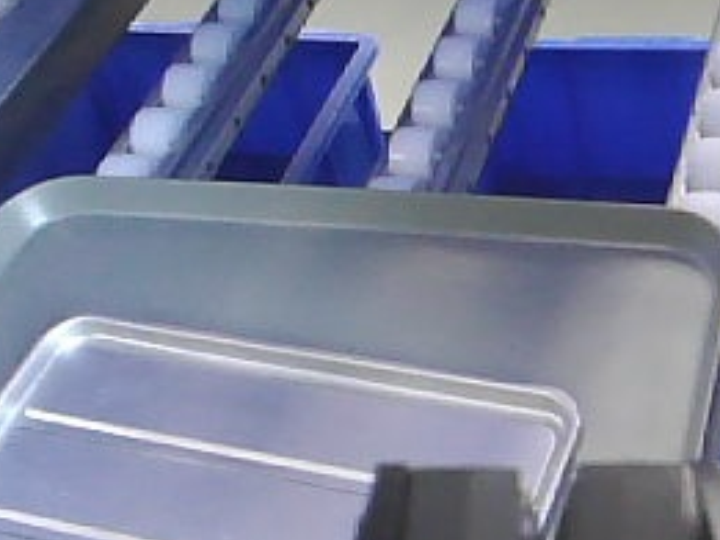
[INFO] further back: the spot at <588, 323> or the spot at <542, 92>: The spot at <542, 92>
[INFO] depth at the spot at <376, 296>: 57.3 cm
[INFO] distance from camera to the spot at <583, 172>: 131.2 cm
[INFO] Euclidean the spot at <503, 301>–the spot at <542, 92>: 74.9 cm
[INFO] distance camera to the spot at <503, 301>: 55.3 cm
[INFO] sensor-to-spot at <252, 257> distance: 60.8 cm
